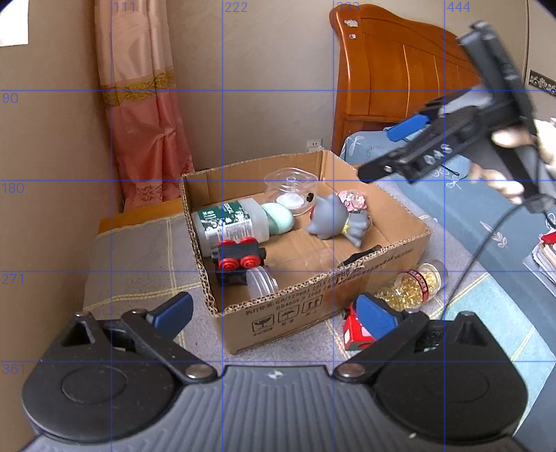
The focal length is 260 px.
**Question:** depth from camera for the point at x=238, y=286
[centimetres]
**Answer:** 27.1 centimeters.

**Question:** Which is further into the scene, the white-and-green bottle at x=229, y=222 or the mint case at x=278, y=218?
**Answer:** The mint case.

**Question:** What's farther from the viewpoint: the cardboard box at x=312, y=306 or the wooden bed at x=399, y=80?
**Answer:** The wooden bed.

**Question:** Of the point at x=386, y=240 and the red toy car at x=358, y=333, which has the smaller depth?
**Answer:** The red toy car at x=358, y=333.

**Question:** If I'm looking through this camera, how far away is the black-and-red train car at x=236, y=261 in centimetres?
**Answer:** 24.2 centimeters.

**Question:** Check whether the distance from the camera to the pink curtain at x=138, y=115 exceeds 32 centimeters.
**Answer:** Yes.

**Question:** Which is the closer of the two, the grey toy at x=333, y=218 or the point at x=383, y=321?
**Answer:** The point at x=383, y=321.

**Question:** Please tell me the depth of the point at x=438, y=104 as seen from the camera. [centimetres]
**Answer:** 20.6 centimeters.

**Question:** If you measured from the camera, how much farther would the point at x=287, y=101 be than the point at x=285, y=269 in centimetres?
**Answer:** 76.0 centimeters.

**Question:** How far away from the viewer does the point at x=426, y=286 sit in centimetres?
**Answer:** 24.4 centimeters.

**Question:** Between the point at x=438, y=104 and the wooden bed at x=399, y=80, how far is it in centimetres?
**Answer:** 101.7 centimeters.

